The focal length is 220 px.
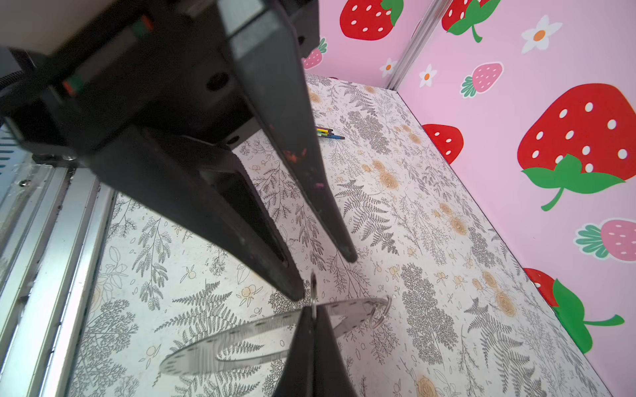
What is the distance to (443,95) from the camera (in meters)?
0.655

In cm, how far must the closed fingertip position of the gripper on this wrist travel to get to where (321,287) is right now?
22.6

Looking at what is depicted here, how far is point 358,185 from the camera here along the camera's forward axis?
0.447 meters

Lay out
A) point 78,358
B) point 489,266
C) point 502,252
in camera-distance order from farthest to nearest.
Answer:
1. point 502,252
2. point 489,266
3. point 78,358

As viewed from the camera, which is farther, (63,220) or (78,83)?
(63,220)

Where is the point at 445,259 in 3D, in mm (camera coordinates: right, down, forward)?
(242, 115, 411)

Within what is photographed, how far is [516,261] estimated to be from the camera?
472mm

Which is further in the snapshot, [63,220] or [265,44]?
[63,220]

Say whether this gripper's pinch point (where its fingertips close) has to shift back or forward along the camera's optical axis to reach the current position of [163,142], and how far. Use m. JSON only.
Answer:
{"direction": "back", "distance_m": 0.024}

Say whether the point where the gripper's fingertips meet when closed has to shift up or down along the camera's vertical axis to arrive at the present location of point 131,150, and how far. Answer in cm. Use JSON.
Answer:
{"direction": "up", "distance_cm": 6.2}

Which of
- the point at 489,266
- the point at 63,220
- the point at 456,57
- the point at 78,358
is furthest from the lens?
the point at 456,57

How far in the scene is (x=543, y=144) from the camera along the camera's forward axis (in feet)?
1.516

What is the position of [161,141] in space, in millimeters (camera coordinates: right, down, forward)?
(-47, -15, 69)

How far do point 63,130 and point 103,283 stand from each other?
0.842 ft

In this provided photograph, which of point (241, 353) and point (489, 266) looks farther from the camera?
point (489, 266)

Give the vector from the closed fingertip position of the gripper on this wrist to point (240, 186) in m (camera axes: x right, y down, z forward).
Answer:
(-0.036, -0.054, 0.018)

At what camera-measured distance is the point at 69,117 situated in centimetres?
6.1

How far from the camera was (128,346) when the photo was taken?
0.215 m

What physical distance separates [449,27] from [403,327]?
0.746 m

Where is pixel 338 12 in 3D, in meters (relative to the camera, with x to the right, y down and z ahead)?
(0.066, -0.460, 0.605)

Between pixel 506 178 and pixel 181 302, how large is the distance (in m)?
0.673

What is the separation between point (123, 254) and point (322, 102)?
49.4 cm

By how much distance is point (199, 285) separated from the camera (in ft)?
0.865

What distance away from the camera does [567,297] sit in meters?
0.434

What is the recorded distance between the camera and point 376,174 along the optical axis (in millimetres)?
486

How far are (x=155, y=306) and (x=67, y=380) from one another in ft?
0.240

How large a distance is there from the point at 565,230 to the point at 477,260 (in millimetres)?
180
